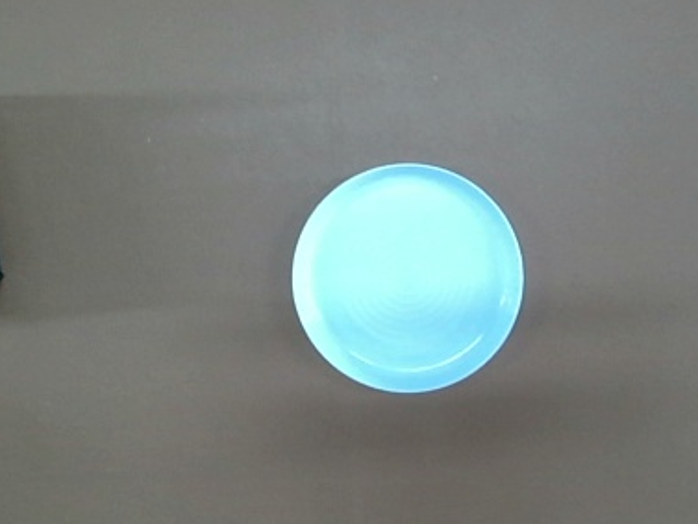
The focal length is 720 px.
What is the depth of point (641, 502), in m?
0.61
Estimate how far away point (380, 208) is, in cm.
57.9
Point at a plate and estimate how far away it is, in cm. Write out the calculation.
Pixel: (408, 274)
Endpoints: (293, 277), (523, 277)
Apparent span = 523 - 293 = 230 px
Physical span ≈ 18.4 cm
Depth = focal length × physical span / apparent span = 720 × 18.4 / 230 = 57.6 cm
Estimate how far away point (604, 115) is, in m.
0.57
